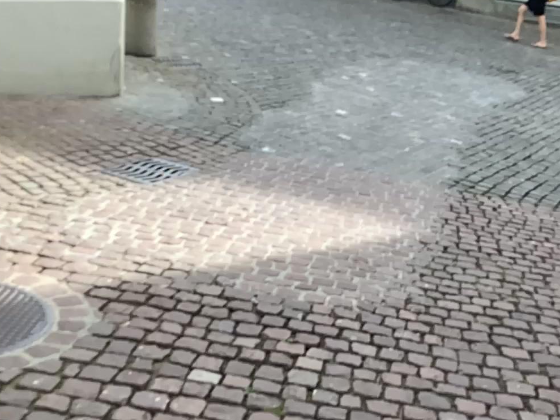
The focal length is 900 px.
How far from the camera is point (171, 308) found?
11.5ft

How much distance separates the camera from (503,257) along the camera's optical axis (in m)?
4.72

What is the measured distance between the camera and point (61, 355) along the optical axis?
3.04 m

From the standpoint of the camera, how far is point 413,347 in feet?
11.3

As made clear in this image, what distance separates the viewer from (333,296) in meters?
3.88

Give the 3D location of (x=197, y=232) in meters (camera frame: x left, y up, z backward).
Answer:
(0.40, -0.11, -4.44)

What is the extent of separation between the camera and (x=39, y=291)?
3522 millimetres

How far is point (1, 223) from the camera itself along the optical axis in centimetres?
427

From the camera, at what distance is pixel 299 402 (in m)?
2.89

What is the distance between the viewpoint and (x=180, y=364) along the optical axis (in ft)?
10.0
